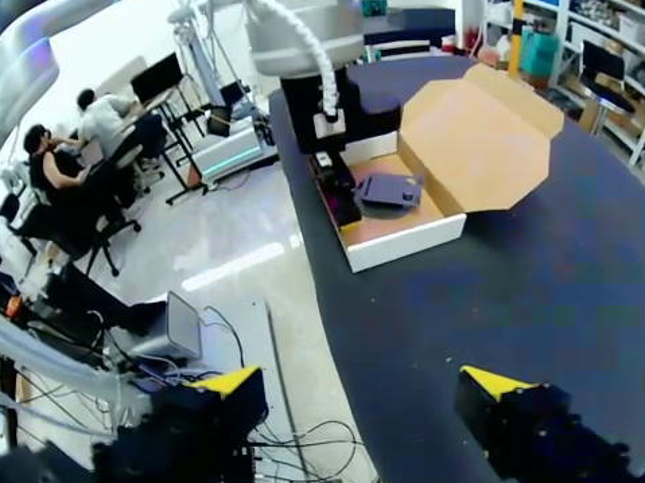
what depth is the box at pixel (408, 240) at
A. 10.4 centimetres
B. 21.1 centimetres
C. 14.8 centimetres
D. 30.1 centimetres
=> D. 30.1 centimetres
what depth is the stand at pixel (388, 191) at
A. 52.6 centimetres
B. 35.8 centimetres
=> B. 35.8 centimetres
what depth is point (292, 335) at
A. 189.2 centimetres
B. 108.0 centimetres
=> B. 108.0 centimetres
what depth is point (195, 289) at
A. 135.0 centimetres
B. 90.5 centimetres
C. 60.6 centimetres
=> A. 135.0 centimetres
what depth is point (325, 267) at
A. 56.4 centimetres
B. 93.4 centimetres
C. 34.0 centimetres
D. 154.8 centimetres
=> C. 34.0 centimetres
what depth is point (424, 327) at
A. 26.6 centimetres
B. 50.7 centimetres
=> A. 26.6 centimetres
